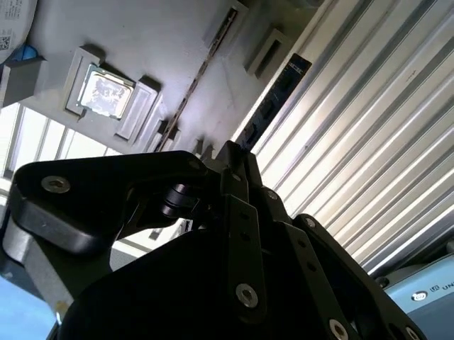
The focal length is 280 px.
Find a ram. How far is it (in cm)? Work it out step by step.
Pixel: (273, 99)
Opposite edges: (242, 147), (303, 58)
Apparent size = √((303 − 242)² + (147 − 58)²) = 108 px
Actual size ≈ 5.4 cm
Depth = focal length × actual size / apparent size = 280 × 5.4 / 108 = 14.0 cm
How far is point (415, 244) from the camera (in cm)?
32.5
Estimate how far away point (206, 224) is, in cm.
10.0
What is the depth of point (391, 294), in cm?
31.2
